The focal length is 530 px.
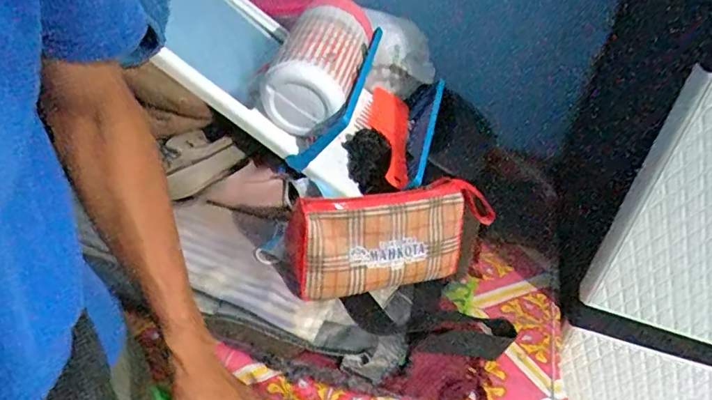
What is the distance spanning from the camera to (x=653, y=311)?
0.618 metres

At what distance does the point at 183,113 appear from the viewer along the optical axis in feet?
2.072

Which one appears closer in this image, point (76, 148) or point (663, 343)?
point (76, 148)

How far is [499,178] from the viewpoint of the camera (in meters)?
0.809

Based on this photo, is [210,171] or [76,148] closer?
[76,148]

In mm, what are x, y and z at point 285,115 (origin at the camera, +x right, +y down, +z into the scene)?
(-83, -100, 631)

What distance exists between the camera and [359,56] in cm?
66.2

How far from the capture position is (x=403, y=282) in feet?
2.015

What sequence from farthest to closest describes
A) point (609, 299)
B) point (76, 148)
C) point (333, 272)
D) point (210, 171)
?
point (210, 171), point (609, 299), point (333, 272), point (76, 148)

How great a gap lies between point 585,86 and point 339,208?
29.0 centimetres

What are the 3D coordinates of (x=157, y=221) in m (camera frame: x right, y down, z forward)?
(-0.163, 0.018, 0.440)

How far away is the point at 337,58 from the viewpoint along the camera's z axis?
62.6 centimetres

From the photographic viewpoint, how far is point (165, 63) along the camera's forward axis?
0.590 meters

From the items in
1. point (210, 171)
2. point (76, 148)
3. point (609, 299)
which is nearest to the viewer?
point (76, 148)

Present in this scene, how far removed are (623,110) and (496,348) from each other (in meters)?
0.291

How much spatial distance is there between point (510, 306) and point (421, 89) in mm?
369

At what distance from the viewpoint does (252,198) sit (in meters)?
0.702

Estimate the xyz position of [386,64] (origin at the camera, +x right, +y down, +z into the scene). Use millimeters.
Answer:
(46, -205, 808)

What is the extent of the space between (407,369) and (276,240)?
23.2 centimetres

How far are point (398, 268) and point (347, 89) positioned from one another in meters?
0.216

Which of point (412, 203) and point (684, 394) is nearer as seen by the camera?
point (412, 203)

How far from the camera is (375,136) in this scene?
713mm

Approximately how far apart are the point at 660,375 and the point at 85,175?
0.698m
